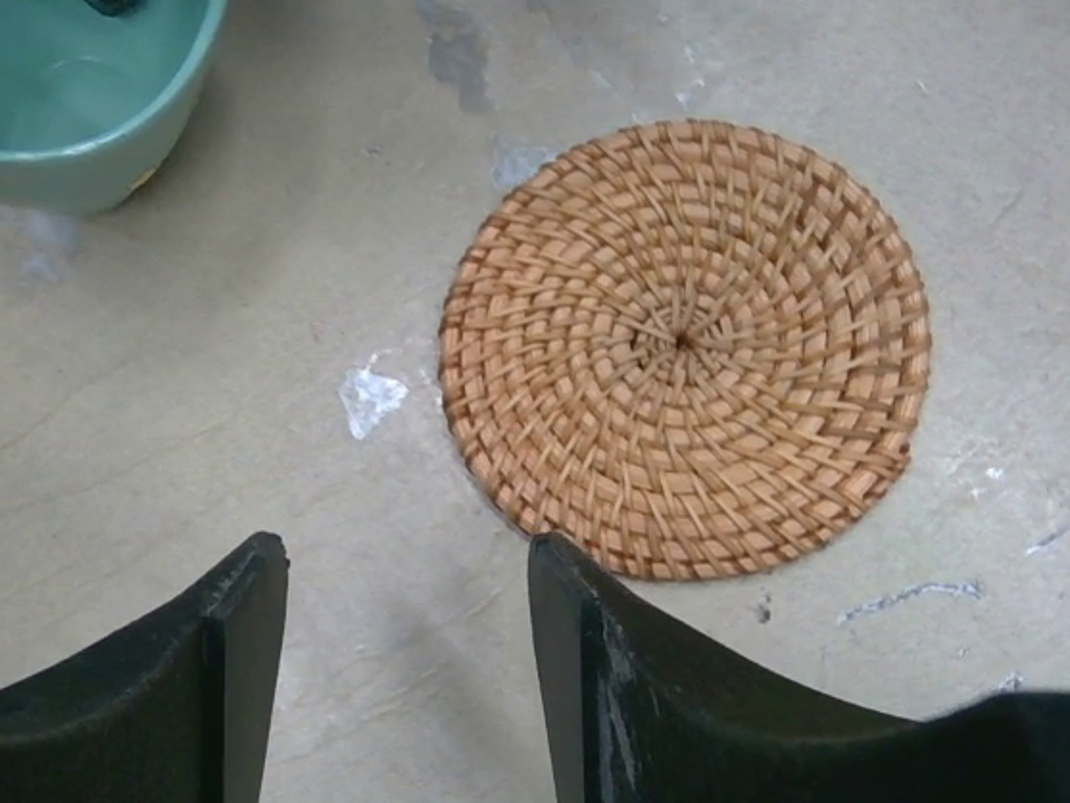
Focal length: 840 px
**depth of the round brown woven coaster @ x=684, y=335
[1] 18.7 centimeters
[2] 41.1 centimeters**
1

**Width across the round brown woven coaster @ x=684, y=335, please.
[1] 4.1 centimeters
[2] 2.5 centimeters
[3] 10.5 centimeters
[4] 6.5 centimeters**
3

